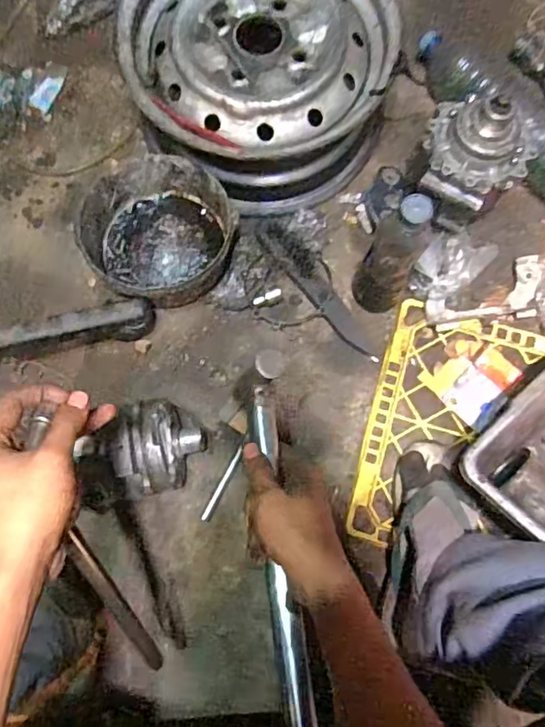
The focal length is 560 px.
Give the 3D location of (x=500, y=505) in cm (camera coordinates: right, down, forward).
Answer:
(23.5, 14.7, 57.7)

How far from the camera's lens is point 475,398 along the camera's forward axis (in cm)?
73.0

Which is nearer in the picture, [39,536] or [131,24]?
[39,536]

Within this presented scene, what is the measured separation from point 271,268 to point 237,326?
92mm

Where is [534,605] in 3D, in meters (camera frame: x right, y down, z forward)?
(0.219, 0.202, 0.466)

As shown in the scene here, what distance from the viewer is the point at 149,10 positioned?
0.717 metres

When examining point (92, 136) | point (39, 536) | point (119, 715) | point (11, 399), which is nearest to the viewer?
point (39, 536)

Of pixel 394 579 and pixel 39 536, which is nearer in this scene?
pixel 39 536

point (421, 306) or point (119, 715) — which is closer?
point (119, 715)

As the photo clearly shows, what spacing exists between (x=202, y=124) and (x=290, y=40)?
0.518ft

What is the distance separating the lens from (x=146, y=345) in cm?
75.0

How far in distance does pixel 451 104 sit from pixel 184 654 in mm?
748

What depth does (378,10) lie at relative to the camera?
69.9cm

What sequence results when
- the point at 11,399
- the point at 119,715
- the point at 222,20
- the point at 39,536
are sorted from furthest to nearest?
1. the point at 222,20
2. the point at 119,715
3. the point at 11,399
4. the point at 39,536

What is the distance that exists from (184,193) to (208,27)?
0.207m

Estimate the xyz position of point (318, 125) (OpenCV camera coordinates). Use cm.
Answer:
(5.8, -29.7, 69.8)

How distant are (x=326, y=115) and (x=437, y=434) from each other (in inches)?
16.81

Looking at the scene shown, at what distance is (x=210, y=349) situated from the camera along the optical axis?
75.9 centimetres

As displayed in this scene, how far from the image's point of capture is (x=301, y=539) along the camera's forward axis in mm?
417

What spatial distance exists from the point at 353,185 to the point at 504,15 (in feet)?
1.149

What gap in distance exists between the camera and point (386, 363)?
0.745 meters

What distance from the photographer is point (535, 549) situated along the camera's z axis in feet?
1.733

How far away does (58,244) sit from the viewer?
787mm
